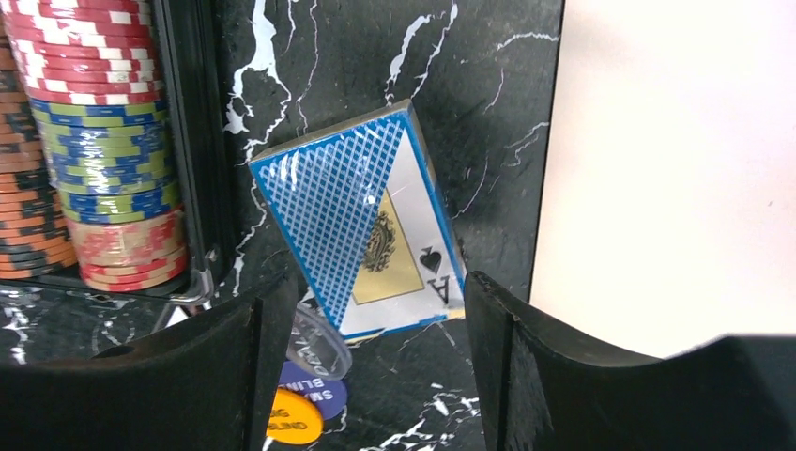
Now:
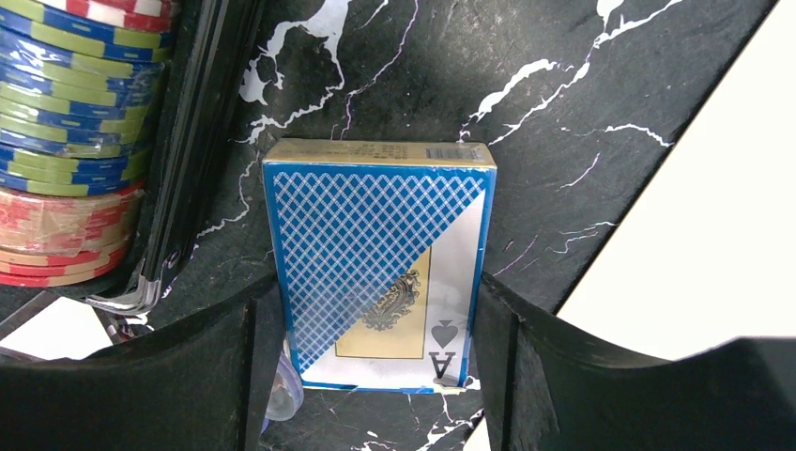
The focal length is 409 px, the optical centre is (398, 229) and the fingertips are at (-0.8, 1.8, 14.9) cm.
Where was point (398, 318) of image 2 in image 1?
[389, 256]
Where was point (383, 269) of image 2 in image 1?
[359, 218]
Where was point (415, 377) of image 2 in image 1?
[426, 307]
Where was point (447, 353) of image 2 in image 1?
[442, 278]
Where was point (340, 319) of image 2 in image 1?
[346, 271]
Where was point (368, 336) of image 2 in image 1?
[373, 279]
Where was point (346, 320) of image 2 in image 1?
[351, 270]
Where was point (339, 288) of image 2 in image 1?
[335, 244]
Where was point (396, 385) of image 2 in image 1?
[415, 319]
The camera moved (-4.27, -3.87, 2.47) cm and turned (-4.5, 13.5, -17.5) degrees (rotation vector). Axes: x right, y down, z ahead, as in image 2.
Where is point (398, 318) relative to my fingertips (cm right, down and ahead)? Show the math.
In image 1: (389, 256)
Lens distortion: small
With the camera's turn undone = (389, 256) rotated by (4.5, -13.5, 17.5) degrees = (289, 205)
Parallax in y = 205 − 318 = -113 px
Pixels from centre = 205 − 229 = -24 px
Depth = (focal length × move down − pixels from centre × move ahead) / parallax = (409 × (-3.87) − (-24) × 2.47) / (-113) = (-1582.83 − (-59.28)) / (-113) = -1523.55 / (-113) = 13.5 cm
Right of the camera = (x − centre x) × depth / focal length = (398 − 398) × 13.5 / 409 = 0.0 cm
Down from the camera = (y − centre y) × depth / focal length = (318 − 229) × 13.5 / 409 = 2.9 cm
Offset = (right, down, depth) − fingertips = (0.0, 2.9, 13.5) − (-0.8, 1.8, 14.9) = (0.8, 1.1, -1.4) cm
Would closing now pinch that exact spot? yes
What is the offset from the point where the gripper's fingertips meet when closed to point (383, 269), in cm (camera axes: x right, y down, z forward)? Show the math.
In image 1: (359, 218)
Lens distortion: small
With the camera's turn undone = (359, 218) rotated by (4.5, -13.5, 17.5) degrees = (269, 158)
Parallax in x = 269 − 383 = -114 px
Pixels from centre = 269 − 398 = -129 px
Depth = (focal length × move right − pixels from centre × move ahead) / parallax = (409 × (-4.27) − (-129) × 2.47) / (-114) = (-1746.43 − (-318.63)) / (-114) = -1427.8 / (-114) = 12.5 cm
Right of the camera = (x − centre x) × depth / focal length = (383 − 398) × 12.5 / 409 = -0.5 cm
Down from the camera = (y − centre y) × depth / focal length = (269 − 229) × 12.5 / 409 = 1.2 cm
Offset = (right, down, depth) − fingertips = (-0.5, 1.2, 12.5) − (-0.8, 1.8, 14.9) = (0.3, -0.6, -2.4) cm
Would closing now pinch that exact spot? no
